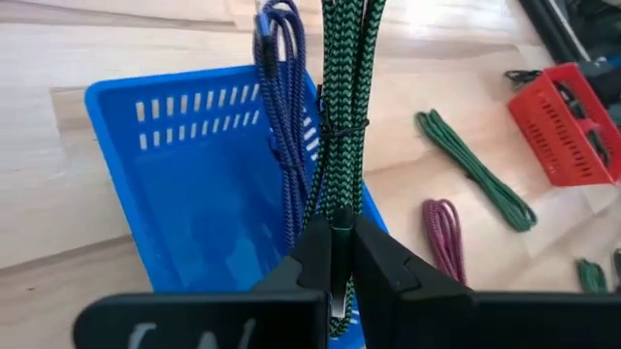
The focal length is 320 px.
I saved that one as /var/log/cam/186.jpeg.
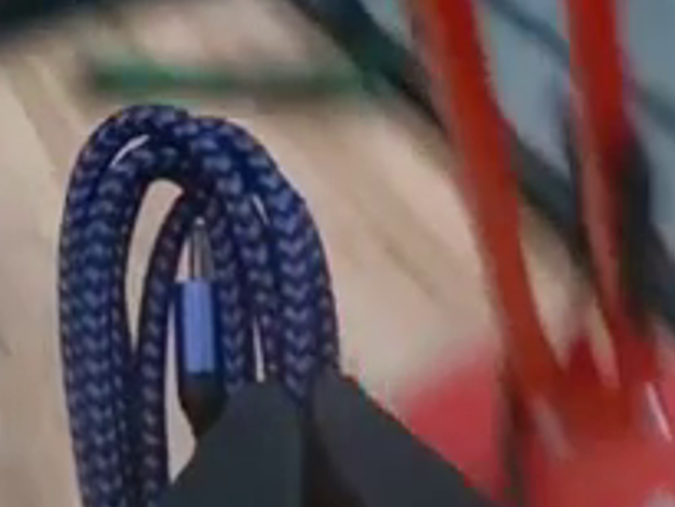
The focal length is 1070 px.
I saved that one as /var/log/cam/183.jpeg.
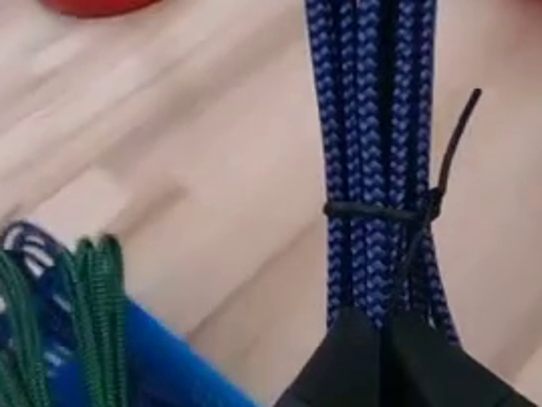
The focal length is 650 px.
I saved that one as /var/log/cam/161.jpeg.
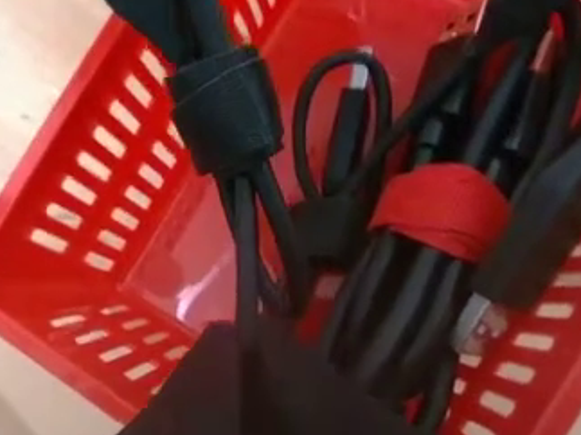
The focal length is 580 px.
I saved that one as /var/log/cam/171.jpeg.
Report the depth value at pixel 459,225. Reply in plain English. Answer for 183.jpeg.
Looks like 503 mm.
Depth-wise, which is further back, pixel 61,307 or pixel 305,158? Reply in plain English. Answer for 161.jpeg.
Pixel 305,158 is more distant.
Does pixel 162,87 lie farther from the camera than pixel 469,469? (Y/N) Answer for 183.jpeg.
Y
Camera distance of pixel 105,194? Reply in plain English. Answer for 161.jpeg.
Roughly 408 mm.
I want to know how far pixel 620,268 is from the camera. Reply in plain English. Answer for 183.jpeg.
Estimated at 277 mm.
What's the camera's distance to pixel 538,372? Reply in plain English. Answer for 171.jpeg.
109 mm, roughly.
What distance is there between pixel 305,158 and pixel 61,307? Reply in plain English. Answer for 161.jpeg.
About 171 mm apart.
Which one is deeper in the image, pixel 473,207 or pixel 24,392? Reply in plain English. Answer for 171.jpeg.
It's pixel 24,392.
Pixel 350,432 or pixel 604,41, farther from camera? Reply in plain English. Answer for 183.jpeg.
I think pixel 604,41.
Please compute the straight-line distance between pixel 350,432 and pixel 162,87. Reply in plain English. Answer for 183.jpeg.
529 mm or so.
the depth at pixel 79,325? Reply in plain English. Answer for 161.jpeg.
That's 280 mm.
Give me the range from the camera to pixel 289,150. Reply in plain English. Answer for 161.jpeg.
About 402 mm.
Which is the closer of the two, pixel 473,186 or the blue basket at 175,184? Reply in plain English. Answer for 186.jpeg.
The blue basket at 175,184 is in front.
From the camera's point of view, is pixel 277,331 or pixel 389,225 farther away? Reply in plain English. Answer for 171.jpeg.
pixel 389,225
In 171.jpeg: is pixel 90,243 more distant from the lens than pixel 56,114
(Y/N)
Y
